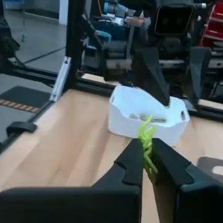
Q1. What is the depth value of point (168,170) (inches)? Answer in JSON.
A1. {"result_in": 2.7}

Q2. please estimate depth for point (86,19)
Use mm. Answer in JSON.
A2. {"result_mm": 592}

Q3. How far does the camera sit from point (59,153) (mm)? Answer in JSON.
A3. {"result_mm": 420}

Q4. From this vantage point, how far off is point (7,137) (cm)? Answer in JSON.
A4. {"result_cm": 44.2}

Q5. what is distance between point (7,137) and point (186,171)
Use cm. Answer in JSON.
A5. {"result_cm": 45.0}

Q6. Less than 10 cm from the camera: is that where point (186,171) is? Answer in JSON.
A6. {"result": true}

